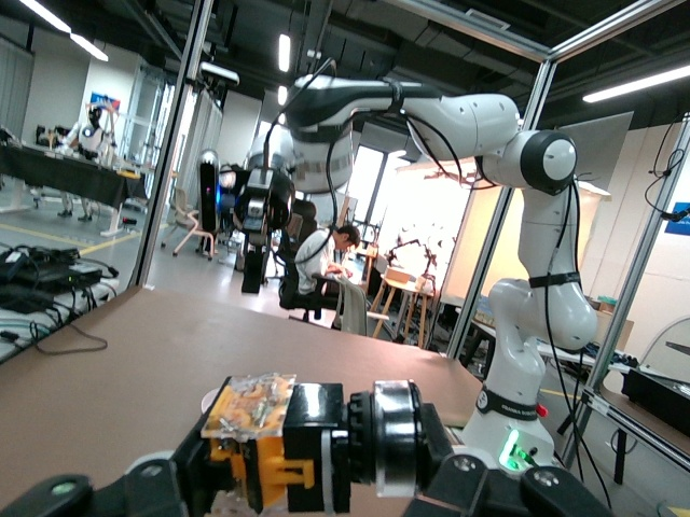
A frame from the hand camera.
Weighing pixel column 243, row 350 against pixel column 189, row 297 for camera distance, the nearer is pixel column 243, row 350.
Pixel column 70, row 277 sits 1149 mm from the camera.
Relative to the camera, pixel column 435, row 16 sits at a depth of 1383 mm.
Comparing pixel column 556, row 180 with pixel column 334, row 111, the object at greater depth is pixel column 556, row 180.
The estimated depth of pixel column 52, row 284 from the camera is 1068 mm.
